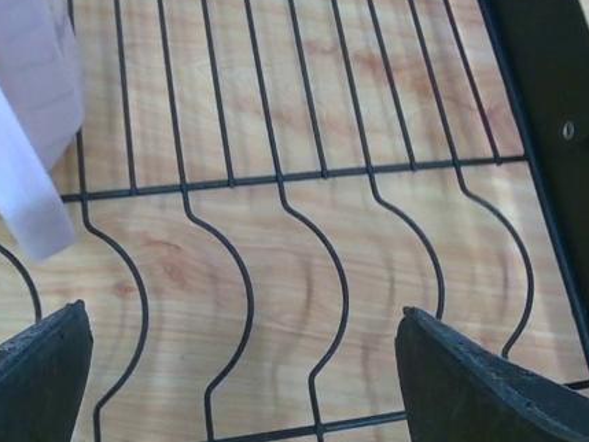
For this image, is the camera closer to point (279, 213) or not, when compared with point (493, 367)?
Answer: No.
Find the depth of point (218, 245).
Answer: 9.2 in.
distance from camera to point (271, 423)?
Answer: 8.4 in.
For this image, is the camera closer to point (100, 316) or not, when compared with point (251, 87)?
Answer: Yes.
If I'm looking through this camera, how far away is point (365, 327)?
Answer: 9.2 in.
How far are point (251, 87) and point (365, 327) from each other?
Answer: 4.5 in.
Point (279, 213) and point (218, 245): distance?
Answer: 1.1 in.
